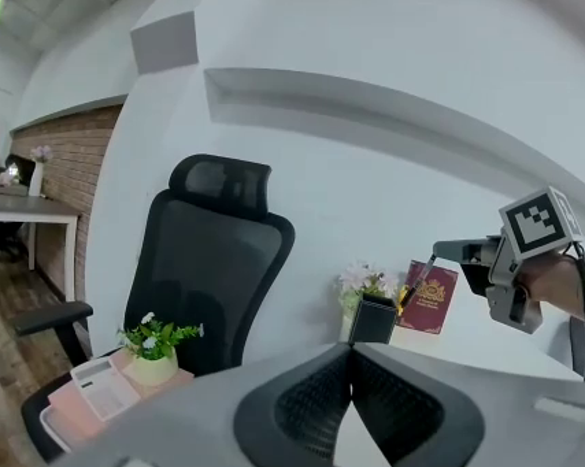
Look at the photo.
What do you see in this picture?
A gripper with a marker cube on it is held near a black holder, a dark red booklet and some flowers on a white table, with a black office chair to the left.
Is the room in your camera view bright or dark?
The room is brightly lit.
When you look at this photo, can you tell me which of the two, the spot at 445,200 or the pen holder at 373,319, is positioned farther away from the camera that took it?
the spot at 445,200
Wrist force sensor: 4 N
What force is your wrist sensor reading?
4 N
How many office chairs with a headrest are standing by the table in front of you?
There is one.
